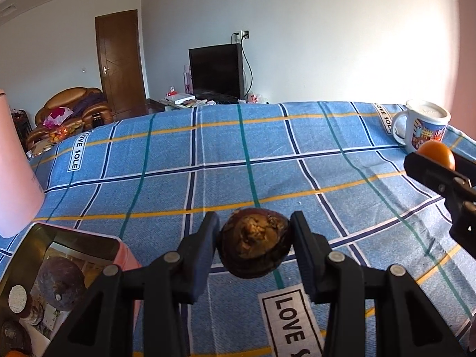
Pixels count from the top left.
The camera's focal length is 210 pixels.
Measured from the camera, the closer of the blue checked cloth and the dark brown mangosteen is the dark brown mangosteen.
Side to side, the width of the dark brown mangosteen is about 0.04 meters.
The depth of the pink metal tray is 0.13 meters.
